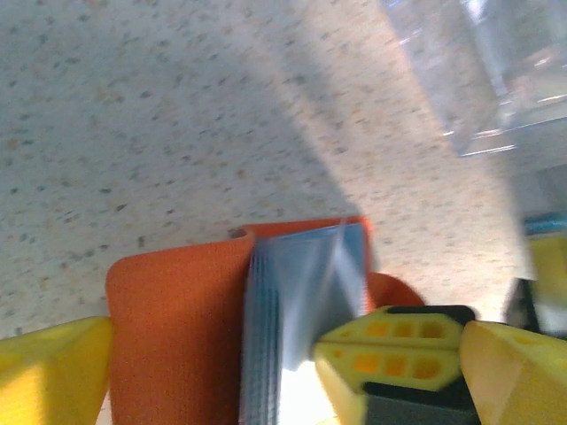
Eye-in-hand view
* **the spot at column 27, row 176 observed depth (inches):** 4.3
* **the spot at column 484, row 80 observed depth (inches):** 8.8
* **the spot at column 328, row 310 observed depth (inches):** 6.5
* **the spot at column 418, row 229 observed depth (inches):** 7.9
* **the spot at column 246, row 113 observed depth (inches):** 5.7
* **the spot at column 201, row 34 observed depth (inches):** 5.3
